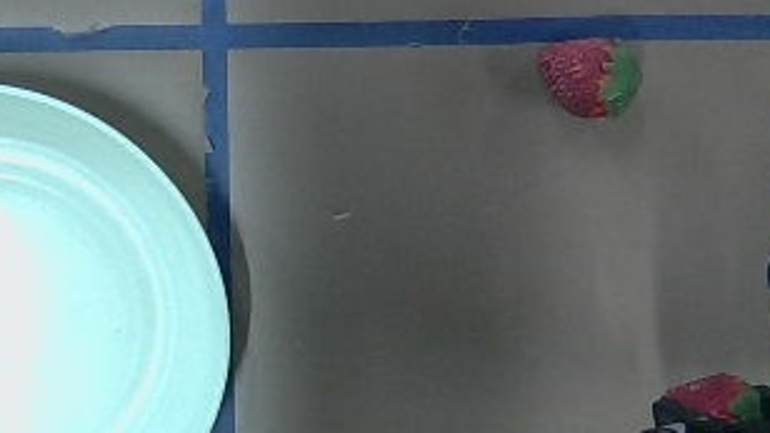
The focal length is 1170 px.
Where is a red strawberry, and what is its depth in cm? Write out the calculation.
Position in the image: (593, 76)
Edge pixels: (543, 77), (638, 77)
Apparent span = 638 - 543 = 95 px
Real span: about 3.5 cm
Depth = focal length * real span / apparent span = 1170 * 3.5 / 95 = 43.1 cm
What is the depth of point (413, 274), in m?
0.482
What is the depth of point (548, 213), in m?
0.478
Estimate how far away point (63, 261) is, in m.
0.472
